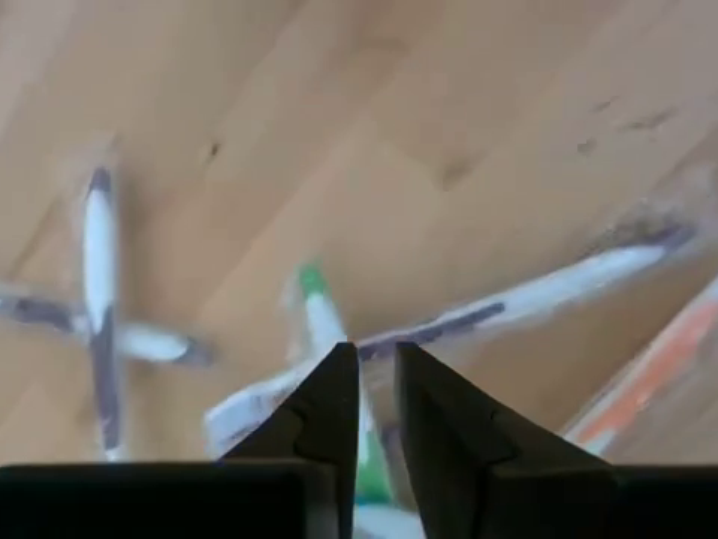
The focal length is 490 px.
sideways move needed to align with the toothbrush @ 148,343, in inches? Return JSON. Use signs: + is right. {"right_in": -3.4}
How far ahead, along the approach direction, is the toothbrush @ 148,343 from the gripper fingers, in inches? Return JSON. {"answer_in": 3.4}
